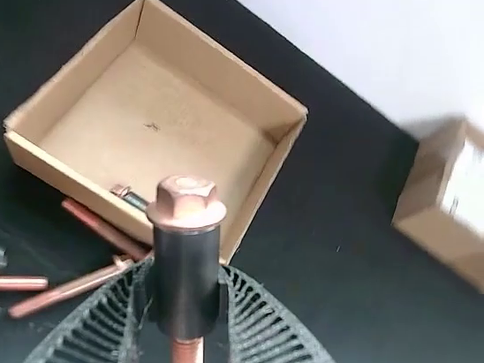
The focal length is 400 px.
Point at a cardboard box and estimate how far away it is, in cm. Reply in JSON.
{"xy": [153, 102], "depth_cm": 32.4}
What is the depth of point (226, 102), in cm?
34.5
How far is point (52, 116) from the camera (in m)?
0.271
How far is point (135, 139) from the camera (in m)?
0.308
